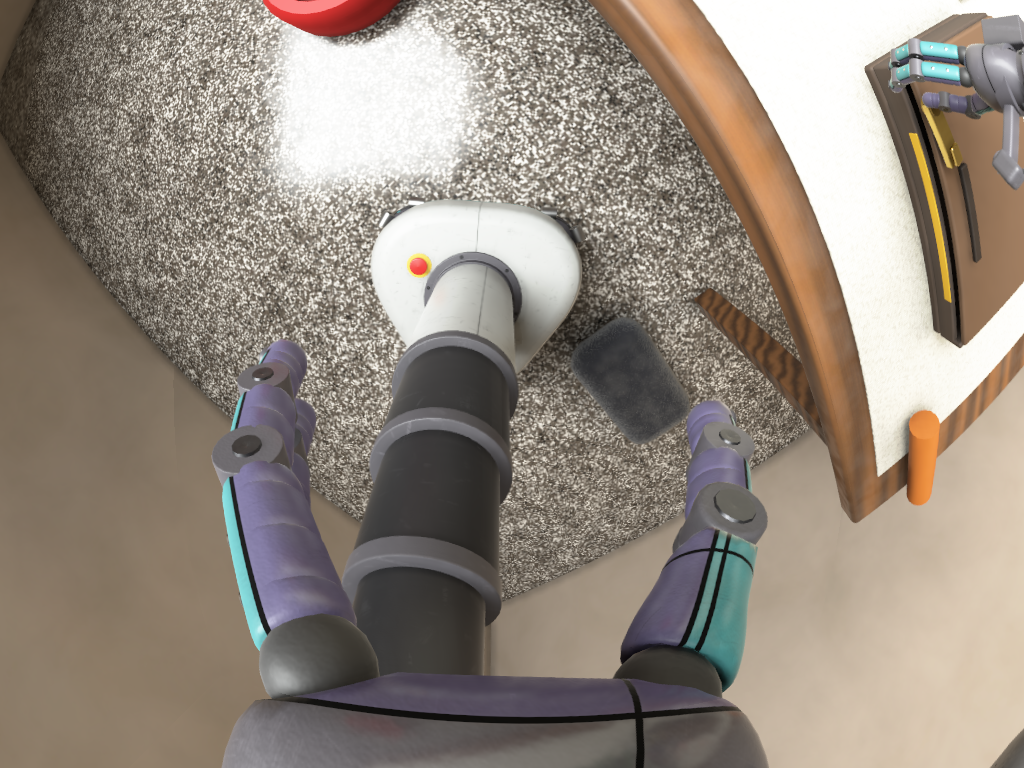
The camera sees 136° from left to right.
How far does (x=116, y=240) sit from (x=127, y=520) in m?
0.870

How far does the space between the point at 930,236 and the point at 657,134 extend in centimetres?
76.6

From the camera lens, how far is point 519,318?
0.829 m

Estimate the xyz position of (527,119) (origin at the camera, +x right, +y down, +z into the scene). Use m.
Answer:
(0.035, -0.601, 0.853)

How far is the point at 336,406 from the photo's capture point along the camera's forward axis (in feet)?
4.050

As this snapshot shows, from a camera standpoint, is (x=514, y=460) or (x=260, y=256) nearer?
(x=260, y=256)

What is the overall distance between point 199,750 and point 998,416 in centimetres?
239.6

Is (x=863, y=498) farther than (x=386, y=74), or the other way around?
(x=386, y=74)

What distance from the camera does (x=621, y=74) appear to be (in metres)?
0.792

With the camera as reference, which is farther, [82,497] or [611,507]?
[611,507]

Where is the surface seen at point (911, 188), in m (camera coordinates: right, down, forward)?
(0.360, -0.176, 0.239)

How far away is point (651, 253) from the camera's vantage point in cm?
101.8

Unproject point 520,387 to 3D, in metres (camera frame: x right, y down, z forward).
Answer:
(0.024, 0.010, 1.211)

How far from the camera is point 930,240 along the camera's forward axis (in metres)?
0.252

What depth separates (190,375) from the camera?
3.829 ft

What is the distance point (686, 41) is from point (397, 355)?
1048 mm

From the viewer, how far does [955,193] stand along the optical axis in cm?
19.8

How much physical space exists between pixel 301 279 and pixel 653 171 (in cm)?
93.7

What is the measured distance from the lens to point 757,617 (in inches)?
40.04

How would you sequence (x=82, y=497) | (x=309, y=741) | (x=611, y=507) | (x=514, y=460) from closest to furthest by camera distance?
1. (x=309, y=741)
2. (x=82, y=497)
3. (x=514, y=460)
4. (x=611, y=507)

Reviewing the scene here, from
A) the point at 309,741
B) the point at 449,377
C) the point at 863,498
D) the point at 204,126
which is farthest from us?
the point at 204,126

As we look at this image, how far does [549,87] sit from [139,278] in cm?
132.8

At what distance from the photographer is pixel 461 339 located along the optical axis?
473mm
